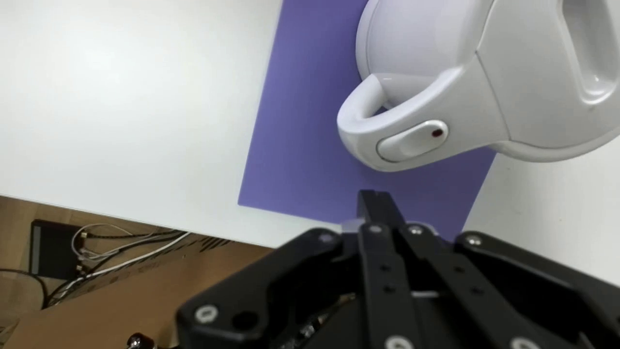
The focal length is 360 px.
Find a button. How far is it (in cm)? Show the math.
Location: (411, 142)
Edges: (380, 156), (447, 127)
Size in the image = √((447 - 380)² + (156 - 127)²) = 73 px
True size ≈ 3.8 cm
Distance = focal length × true size / size in the image = 360 × 3.8 / 73 = 18.7 cm
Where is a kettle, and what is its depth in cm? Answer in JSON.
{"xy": [436, 34], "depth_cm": 19.1}
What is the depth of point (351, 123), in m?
0.226
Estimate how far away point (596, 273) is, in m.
0.464
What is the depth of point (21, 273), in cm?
110.4
